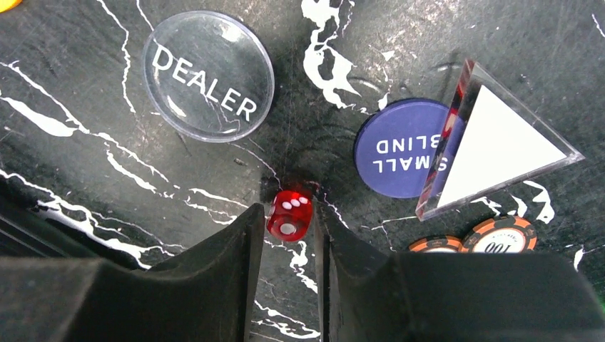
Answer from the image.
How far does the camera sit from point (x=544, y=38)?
110mm

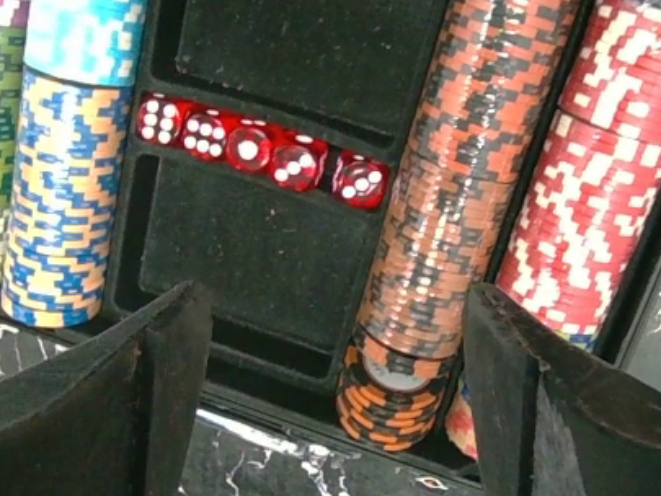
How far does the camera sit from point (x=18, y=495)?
71mm

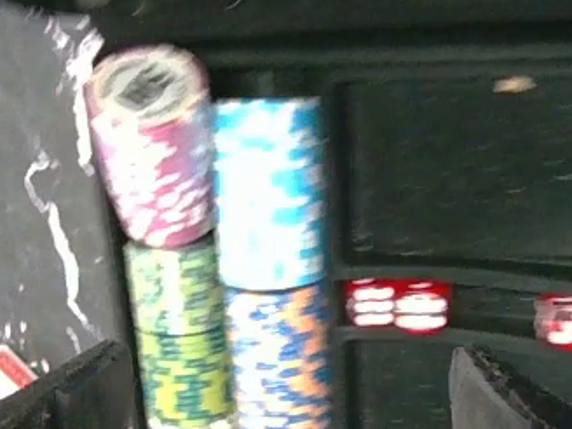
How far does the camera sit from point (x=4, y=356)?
401mm

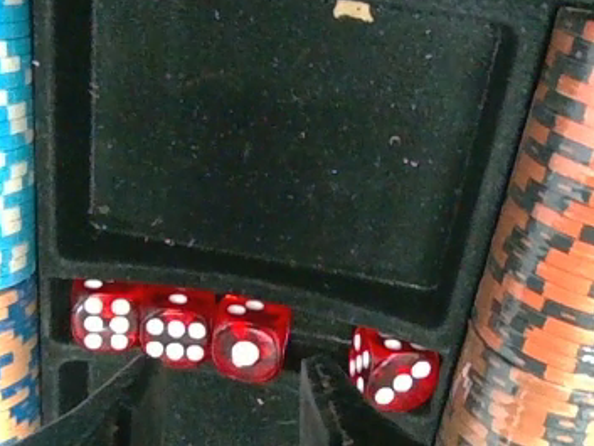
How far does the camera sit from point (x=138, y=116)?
179mm

